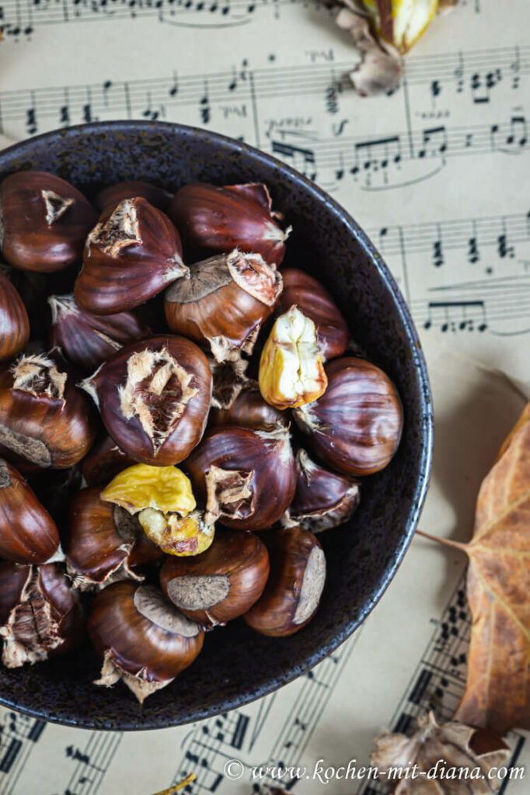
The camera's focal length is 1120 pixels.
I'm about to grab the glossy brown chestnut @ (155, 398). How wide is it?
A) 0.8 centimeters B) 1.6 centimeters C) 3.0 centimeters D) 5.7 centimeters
C
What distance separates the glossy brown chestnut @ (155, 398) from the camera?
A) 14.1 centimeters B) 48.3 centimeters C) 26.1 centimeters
C
